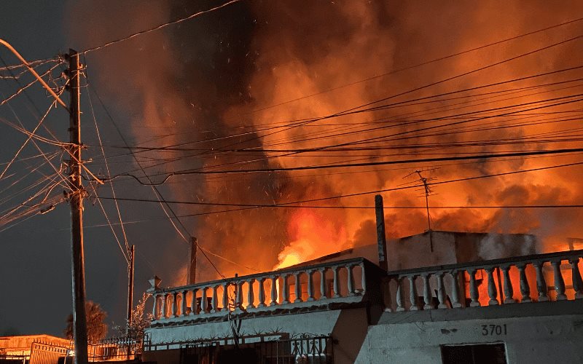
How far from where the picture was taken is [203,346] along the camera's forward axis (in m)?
13.6

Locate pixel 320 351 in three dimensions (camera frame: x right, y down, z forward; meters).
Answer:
(0.66, 3.91, 11.86)

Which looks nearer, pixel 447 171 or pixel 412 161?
pixel 412 161

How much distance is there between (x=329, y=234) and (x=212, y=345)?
28986 mm

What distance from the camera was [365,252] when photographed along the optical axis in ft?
85.5

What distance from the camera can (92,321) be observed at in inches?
1399

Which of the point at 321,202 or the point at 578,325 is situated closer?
the point at 578,325

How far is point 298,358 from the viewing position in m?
12.1

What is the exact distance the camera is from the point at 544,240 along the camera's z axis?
27.0 metres

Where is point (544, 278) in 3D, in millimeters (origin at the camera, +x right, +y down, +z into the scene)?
(5099, 1950, 10422)

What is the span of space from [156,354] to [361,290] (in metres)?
6.70

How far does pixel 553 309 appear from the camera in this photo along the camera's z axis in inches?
389

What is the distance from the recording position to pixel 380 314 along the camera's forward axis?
11.6 metres

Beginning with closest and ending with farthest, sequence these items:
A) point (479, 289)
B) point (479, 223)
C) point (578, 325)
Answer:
point (578, 325) → point (479, 289) → point (479, 223)

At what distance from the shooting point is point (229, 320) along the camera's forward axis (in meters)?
13.8

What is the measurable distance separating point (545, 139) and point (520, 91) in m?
3.84

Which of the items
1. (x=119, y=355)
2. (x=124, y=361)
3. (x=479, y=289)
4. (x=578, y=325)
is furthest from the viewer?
(x=479, y=289)

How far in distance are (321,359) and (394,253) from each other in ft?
45.8

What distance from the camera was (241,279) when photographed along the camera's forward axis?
14062 mm

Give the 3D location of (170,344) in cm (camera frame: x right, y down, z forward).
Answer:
(-351, 471, 1494)

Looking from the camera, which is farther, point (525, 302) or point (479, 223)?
point (479, 223)

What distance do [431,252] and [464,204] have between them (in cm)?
1244

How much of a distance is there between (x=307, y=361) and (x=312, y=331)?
2.29 feet
